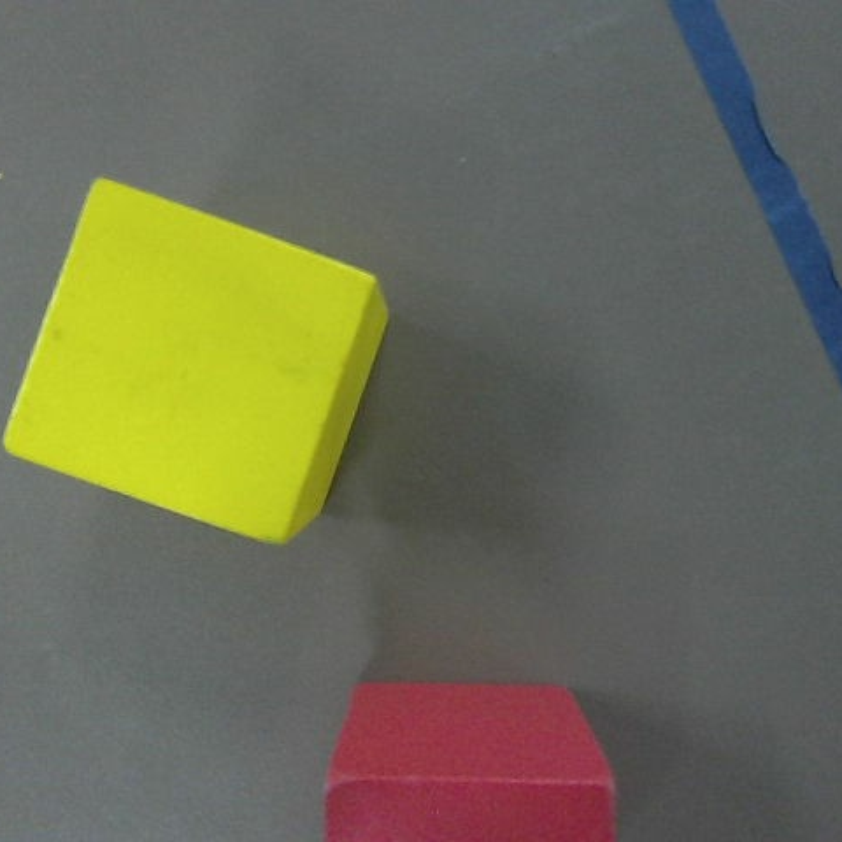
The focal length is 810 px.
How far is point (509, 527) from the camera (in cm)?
18.8
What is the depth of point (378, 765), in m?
0.14
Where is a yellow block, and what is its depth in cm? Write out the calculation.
Location: (190, 385)
Edges: (151, 505), (249, 228)
Size in the image = √((249 - 151)² + (505 - 228)²) = 294 px
Actual size ≈ 5.0 cm
Depth = focal length × actual size / size in the image = 810 × 5.0 / 294 = 13.8 cm
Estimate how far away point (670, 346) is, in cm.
18.7
